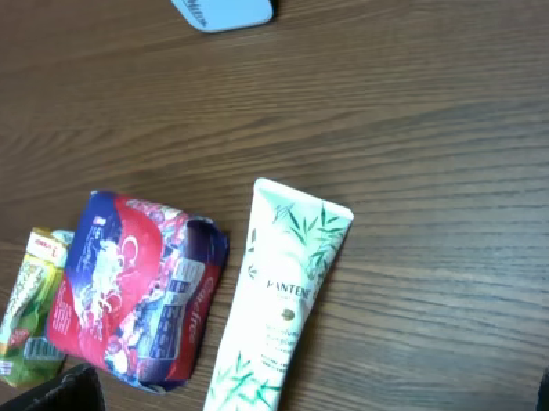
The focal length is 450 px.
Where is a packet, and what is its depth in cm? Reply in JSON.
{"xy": [24, 359], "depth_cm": 37.8}
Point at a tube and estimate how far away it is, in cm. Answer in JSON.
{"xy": [298, 229], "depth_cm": 30.3}
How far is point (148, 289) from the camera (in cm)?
31.9
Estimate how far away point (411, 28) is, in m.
0.35
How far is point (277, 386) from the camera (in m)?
0.29
